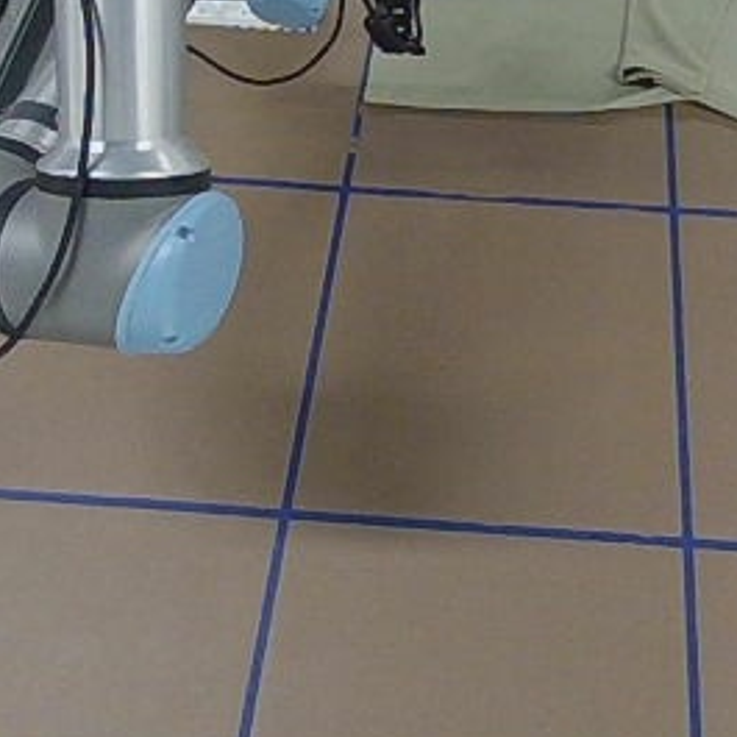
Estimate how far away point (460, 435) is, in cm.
106.3
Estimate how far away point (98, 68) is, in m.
0.67
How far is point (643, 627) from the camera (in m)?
0.96
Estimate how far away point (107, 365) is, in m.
1.11
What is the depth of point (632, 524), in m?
1.02
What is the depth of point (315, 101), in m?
1.34
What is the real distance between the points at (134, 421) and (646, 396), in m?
0.54
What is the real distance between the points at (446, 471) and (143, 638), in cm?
32.2
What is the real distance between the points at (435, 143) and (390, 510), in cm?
47.5
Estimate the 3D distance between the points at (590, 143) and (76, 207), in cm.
75.1
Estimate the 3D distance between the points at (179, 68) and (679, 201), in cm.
71.0
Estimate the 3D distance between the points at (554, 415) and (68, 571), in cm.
50.1
